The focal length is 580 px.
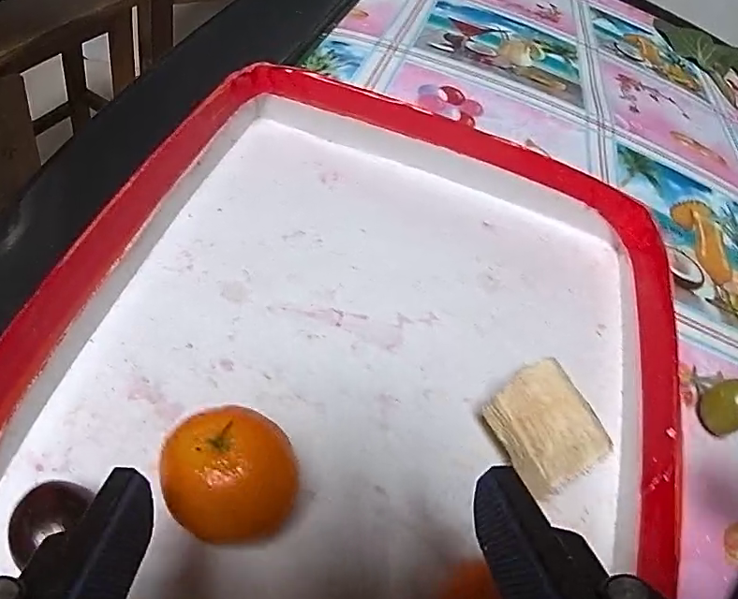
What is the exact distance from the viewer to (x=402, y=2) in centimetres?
41.5

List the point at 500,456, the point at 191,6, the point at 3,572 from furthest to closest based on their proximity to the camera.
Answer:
the point at 191,6 > the point at 500,456 > the point at 3,572

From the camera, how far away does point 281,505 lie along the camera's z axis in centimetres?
13.7

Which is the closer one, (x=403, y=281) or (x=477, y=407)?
(x=477, y=407)

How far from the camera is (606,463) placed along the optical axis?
7.57 inches

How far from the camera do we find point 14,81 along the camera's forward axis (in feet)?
2.330

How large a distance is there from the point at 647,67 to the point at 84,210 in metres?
0.484

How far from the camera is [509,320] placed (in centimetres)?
22.3

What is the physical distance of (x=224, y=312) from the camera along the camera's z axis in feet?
0.645

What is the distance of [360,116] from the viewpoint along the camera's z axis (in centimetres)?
26.1

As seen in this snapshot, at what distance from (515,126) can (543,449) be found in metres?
0.221

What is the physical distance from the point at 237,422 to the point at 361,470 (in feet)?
0.162

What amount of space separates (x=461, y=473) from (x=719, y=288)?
0.206 metres

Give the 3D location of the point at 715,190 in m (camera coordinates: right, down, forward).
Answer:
(0.241, -0.077, 0.344)

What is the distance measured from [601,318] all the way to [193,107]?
220 millimetres

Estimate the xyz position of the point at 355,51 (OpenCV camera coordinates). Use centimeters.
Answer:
(-0.6, -15.7, 34.3)

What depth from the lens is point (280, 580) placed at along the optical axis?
5.68 inches

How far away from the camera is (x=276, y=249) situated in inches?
8.66

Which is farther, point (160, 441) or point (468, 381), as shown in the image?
point (468, 381)

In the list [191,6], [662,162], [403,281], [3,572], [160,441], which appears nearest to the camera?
[3,572]

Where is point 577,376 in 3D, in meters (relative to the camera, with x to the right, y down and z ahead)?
(0.082, 0.029, 0.213)

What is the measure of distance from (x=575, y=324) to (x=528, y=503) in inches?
5.68

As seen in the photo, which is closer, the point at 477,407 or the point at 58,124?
the point at 477,407
